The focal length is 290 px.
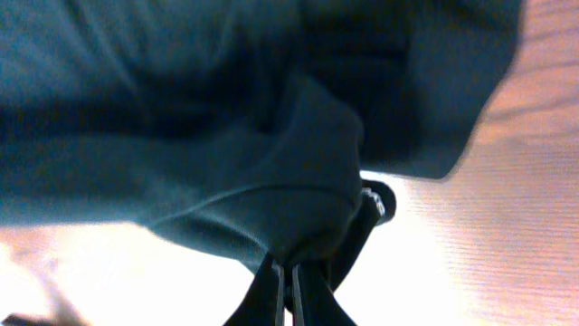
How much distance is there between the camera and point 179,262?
35.9cm

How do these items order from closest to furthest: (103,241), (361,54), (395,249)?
(361,54) → (395,249) → (103,241)

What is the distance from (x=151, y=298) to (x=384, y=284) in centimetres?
32.7

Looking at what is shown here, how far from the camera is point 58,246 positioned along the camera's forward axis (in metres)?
0.436

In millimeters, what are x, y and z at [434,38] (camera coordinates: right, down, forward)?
(92, -76, 180)

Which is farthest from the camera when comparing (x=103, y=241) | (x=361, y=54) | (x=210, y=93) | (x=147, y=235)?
(x=103, y=241)

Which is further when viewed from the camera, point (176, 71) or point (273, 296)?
point (176, 71)

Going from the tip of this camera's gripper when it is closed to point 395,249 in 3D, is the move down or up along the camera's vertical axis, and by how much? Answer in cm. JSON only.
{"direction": "down", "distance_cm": 4.2}

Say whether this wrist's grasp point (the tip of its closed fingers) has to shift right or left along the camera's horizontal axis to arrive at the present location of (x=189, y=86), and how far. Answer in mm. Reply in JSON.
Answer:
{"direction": "left", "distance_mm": 77}

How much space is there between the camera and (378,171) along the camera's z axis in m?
0.225

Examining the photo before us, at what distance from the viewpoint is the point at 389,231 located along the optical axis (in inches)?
9.90

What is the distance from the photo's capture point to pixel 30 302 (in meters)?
0.557

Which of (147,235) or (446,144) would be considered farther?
(147,235)

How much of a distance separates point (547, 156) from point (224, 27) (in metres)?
0.234

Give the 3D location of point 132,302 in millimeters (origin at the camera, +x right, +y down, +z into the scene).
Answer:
(-231, 210, 436)

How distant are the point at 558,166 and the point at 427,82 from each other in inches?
4.00

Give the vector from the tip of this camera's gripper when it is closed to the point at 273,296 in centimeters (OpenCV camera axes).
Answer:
(-0.3, -0.5, -2.9)

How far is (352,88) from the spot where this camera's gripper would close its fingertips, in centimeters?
14.6

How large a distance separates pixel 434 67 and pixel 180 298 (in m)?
0.397

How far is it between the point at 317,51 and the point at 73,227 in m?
0.409

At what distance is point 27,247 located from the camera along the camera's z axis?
0.468 m

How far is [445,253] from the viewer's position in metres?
0.243

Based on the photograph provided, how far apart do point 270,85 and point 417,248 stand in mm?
182

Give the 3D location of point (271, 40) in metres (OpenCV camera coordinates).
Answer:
(-0.010, -0.084, 0.204)

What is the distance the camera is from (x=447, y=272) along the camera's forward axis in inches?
9.82

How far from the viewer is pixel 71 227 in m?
0.404

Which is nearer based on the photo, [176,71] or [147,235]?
[176,71]
